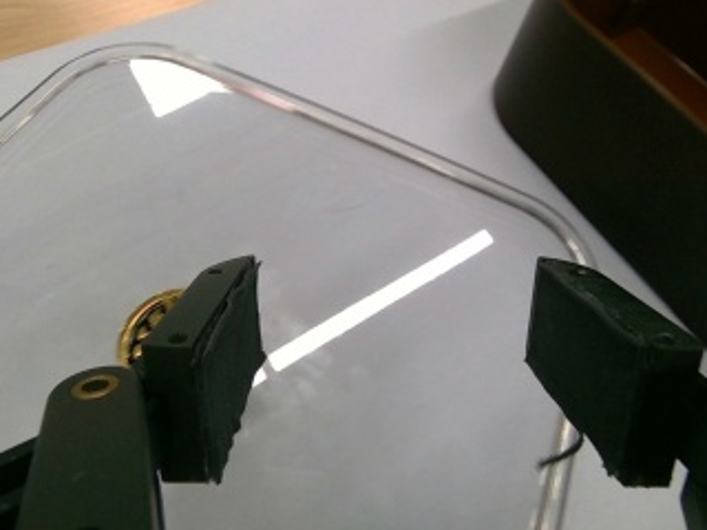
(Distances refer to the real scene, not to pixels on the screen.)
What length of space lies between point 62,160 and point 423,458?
0.189 m

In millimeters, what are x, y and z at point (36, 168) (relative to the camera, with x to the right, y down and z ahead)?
(-133, -40, 200)

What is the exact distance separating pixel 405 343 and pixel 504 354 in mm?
38

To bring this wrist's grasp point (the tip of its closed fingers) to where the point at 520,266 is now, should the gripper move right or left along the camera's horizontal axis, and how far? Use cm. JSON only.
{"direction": "right", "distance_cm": 6.0}

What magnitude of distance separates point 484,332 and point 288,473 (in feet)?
0.288

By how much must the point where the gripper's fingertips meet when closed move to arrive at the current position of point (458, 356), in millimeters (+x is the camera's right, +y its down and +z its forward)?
(29, 26, 64)

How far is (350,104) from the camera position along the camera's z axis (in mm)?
235

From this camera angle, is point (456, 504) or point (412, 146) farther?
point (412, 146)

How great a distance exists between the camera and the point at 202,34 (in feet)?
0.810

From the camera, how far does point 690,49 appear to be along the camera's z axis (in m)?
0.269

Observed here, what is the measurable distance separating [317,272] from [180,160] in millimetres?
81

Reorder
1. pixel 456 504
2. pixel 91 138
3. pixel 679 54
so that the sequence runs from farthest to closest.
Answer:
pixel 679 54
pixel 91 138
pixel 456 504

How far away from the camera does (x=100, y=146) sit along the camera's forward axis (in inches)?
8.21

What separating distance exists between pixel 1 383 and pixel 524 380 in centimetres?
18.3

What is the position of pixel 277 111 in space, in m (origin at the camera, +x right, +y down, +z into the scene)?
(-0.036, -0.073, 0.227)

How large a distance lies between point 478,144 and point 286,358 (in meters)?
0.140

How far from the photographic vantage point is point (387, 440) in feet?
0.530

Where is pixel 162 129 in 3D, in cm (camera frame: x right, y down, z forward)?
(-8.6, -6.1, 21.6)

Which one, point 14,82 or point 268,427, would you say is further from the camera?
point 14,82

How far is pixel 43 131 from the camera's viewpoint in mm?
209

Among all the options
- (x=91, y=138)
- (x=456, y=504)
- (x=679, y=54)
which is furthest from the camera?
(x=679, y=54)

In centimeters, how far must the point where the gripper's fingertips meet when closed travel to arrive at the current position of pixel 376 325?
6.8

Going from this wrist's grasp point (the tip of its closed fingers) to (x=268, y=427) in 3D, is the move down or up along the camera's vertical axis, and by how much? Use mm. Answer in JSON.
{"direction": "down", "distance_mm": 47}

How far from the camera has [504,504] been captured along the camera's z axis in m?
0.157

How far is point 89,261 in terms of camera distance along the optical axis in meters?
0.184

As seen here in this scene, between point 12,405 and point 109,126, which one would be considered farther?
point 109,126

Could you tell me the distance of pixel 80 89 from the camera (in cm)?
22.1
